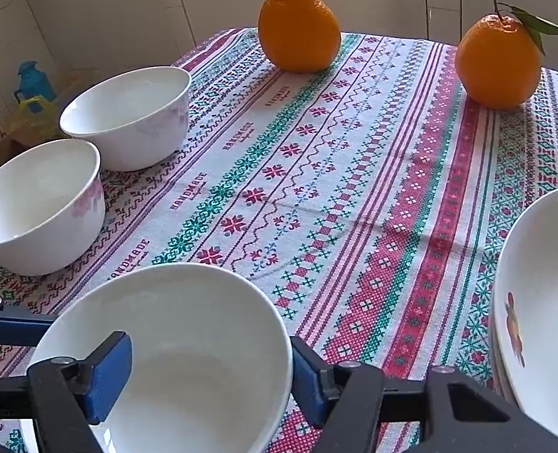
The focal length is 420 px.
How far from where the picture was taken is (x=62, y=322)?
0.156 m

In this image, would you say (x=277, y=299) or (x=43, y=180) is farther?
(x=43, y=180)

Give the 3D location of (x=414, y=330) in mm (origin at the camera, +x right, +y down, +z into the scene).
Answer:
(70, 51, 203)

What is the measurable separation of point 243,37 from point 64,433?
1.720 ft

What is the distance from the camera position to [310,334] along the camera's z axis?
0.687 ft

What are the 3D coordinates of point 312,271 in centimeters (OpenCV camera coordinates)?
(1.9, 2.5, 23.8)

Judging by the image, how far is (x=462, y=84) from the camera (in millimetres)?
369

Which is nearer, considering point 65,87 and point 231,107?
point 231,107

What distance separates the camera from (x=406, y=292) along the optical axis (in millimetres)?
220

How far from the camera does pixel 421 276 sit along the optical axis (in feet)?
0.738

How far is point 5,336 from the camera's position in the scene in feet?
0.513

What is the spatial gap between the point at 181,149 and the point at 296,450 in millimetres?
256

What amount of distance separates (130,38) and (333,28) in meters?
1.276

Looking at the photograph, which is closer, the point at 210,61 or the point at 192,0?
the point at 210,61

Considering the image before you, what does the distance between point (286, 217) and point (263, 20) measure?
224 mm

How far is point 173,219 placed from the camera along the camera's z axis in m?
0.283

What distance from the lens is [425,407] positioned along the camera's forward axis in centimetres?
8.3

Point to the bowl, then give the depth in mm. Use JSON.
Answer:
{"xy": [176, 366], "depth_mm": 163}
